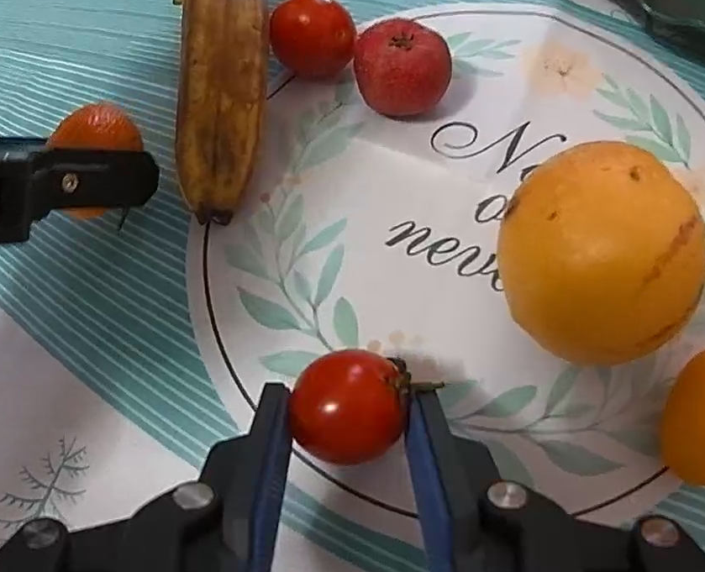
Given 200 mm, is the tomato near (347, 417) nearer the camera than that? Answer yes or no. yes
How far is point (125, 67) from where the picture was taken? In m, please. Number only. 0.216
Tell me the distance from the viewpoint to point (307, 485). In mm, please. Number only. 133
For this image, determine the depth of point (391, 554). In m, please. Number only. 0.123
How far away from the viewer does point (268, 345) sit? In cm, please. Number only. 15.1
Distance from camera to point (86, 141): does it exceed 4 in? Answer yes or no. yes
